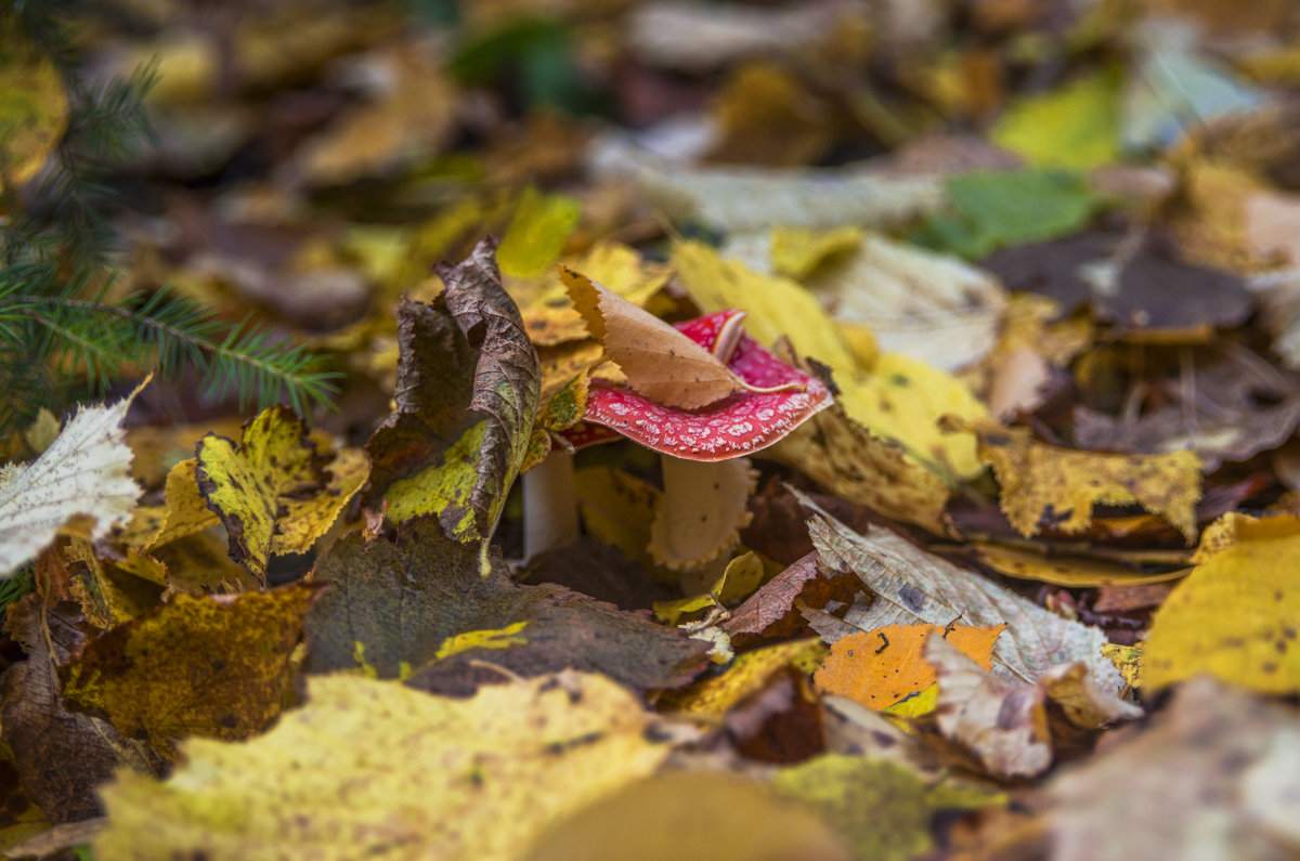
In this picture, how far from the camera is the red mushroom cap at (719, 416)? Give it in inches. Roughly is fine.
10 inches
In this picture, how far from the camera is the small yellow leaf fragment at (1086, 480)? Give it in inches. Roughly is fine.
12 inches
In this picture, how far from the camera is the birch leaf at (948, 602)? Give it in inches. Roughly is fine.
11 inches
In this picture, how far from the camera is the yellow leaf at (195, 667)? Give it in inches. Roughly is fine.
9 inches
